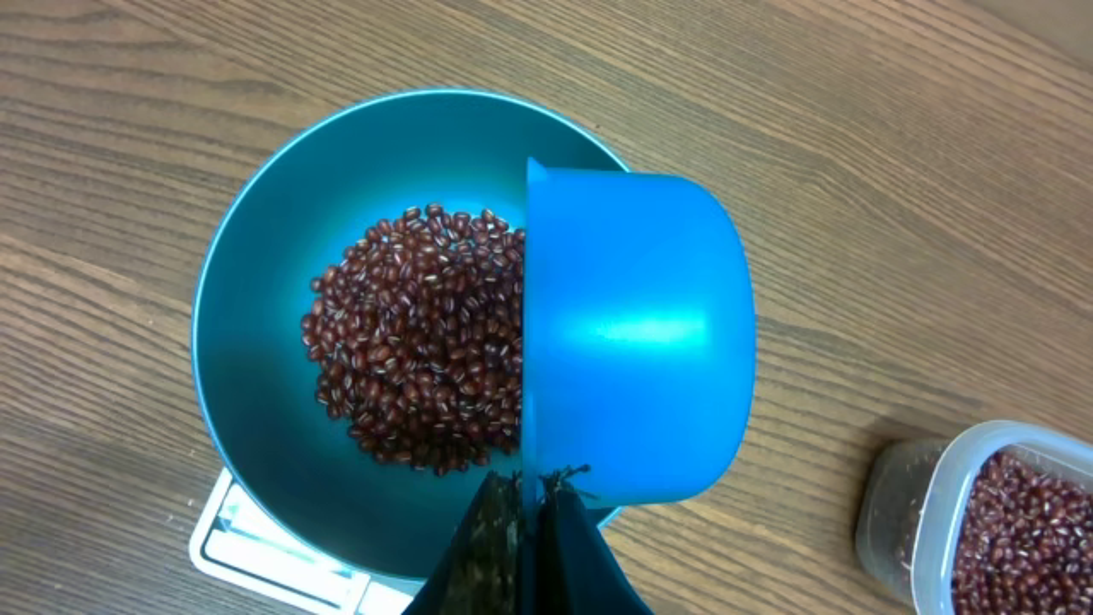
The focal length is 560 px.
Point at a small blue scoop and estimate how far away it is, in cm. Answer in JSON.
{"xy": [639, 308], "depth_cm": 9.9}
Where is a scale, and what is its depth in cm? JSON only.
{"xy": [245, 552], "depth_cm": 24.4}
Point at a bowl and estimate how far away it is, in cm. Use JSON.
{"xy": [427, 146], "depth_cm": 21.8}
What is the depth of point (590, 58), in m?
0.32
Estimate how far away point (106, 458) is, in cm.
25.1
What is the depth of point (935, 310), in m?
0.34
